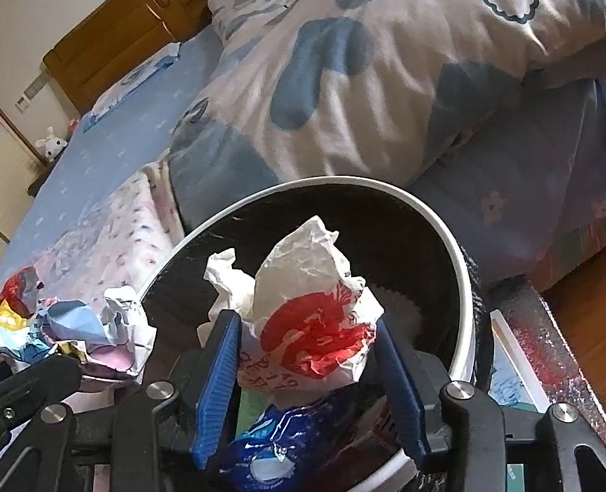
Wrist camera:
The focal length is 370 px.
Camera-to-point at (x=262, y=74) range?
15 in

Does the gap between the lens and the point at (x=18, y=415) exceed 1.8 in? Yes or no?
Yes

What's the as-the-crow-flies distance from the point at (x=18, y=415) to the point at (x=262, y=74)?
15 in

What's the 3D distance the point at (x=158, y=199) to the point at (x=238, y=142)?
5 in

